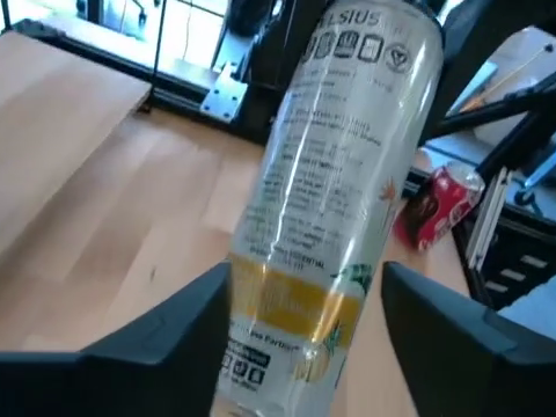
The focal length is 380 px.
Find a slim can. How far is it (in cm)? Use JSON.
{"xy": [309, 236], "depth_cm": 12.3}
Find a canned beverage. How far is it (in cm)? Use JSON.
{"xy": [446, 197], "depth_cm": 46.1}
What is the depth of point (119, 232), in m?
0.394
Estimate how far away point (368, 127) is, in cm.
12.7
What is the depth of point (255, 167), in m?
0.539
